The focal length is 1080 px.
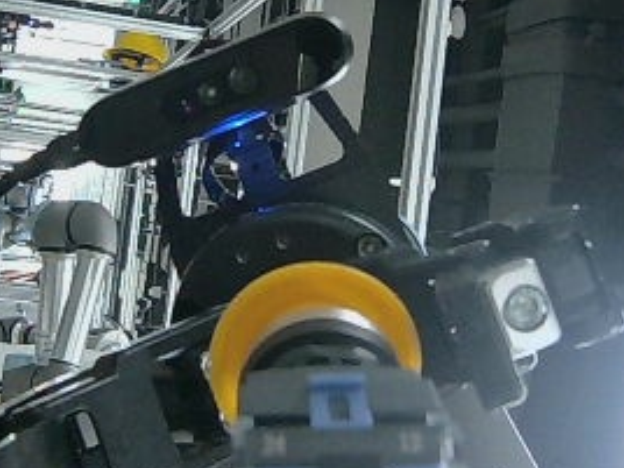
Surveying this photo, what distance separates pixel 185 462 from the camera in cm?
25.2

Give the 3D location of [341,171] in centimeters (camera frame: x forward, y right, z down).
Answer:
(31.4, 0.8, -1.8)

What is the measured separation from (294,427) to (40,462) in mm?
97

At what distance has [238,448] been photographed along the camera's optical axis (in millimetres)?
145

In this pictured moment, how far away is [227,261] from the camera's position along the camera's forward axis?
0.954 feet

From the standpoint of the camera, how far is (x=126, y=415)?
0.249 meters

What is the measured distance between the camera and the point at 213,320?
0.842ft

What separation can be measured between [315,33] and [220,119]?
0.130ft

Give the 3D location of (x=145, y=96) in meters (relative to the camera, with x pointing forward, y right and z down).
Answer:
(0.327, -0.051, -0.042)

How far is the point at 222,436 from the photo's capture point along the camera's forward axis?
254 mm

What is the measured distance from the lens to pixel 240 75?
0.330 meters

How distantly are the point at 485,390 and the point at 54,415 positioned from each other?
9.6 cm

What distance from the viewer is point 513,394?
250mm

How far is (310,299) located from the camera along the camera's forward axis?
20.0cm

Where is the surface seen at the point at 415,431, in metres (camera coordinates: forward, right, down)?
(0.147, 0.014, 0.026)
